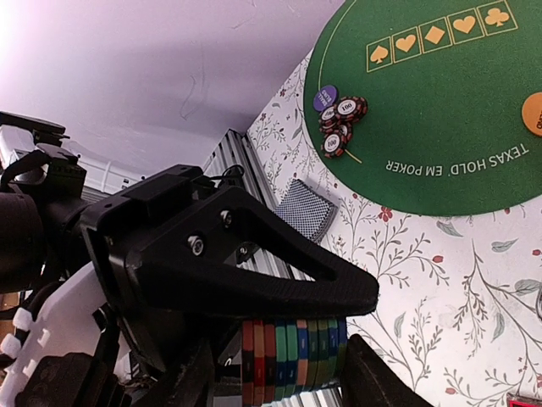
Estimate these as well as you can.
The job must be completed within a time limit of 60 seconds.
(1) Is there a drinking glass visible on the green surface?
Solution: No
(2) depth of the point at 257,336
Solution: 7.9 centimeters
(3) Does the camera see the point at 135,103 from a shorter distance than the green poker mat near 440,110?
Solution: No
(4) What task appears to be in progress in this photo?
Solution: Moving a stack of poker chips
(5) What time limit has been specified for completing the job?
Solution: 60 seconds
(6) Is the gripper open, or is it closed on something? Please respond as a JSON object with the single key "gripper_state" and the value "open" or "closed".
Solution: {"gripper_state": "closed"}
